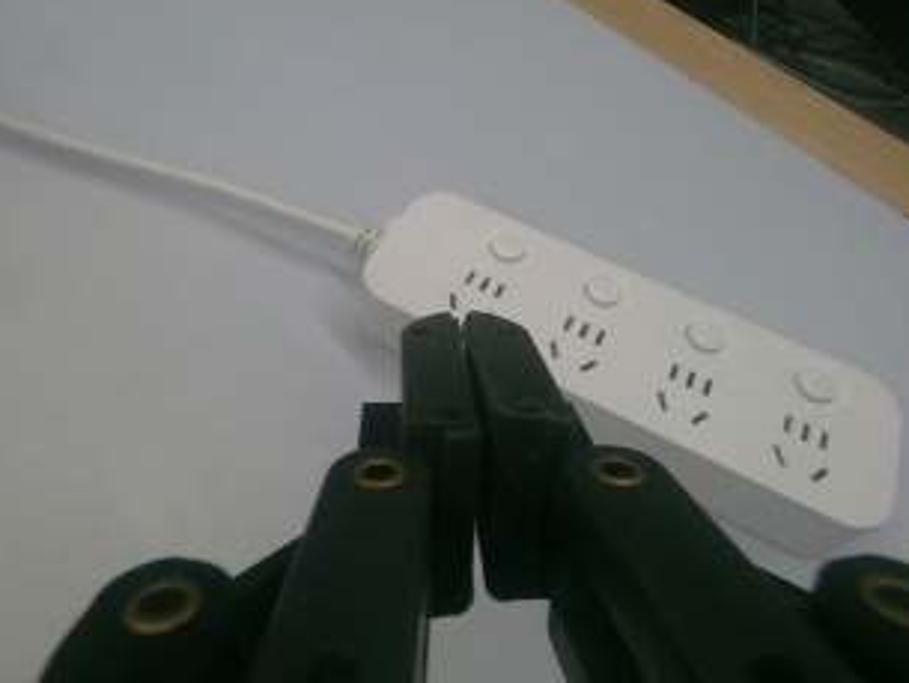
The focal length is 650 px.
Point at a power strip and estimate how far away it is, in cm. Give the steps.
Location: (761, 419)
Endpoints: (378, 246), (891, 492)
Span in the image = √((891 - 378)² + (492 - 246)²) = 569 px
Real span ≈ 19.6 cm
Depth = focal length × real span / span in the image = 650 × 19.6 / 569 = 22.4 cm
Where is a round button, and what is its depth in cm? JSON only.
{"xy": [508, 246], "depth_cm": 26.2}
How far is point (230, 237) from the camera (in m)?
0.298
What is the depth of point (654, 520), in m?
0.060
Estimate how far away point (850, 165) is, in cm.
36.5
